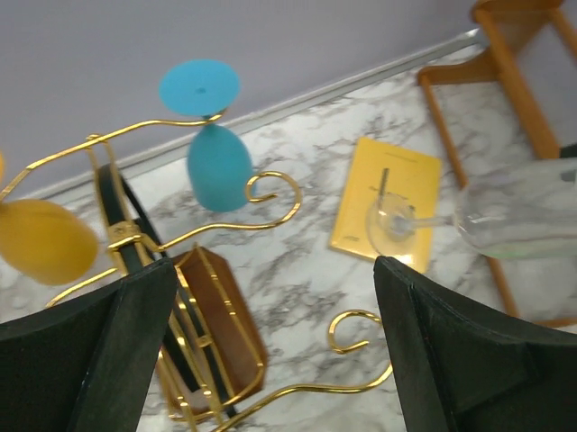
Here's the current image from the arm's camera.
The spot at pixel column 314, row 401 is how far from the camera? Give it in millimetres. 453
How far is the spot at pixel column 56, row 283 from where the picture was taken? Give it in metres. 0.394
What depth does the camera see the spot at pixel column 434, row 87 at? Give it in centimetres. 69.4
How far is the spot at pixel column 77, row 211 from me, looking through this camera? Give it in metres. 0.542
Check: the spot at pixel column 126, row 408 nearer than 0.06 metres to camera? no
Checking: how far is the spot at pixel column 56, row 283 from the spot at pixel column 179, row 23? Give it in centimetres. 35.0
